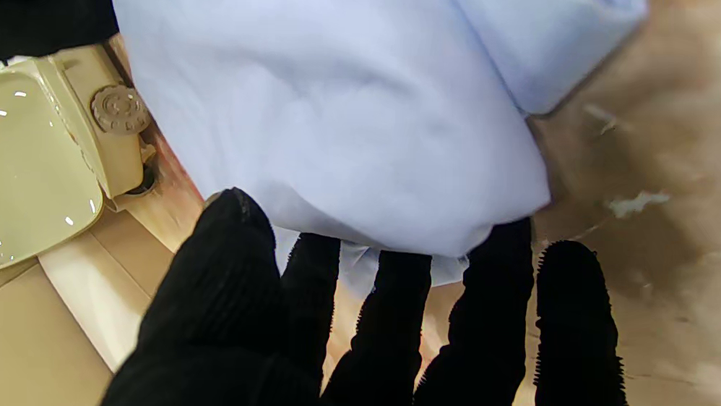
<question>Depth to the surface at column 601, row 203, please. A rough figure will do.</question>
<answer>121 mm</answer>
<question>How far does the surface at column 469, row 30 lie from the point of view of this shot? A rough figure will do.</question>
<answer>107 mm</answer>
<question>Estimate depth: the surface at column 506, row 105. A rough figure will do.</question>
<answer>110 mm</answer>
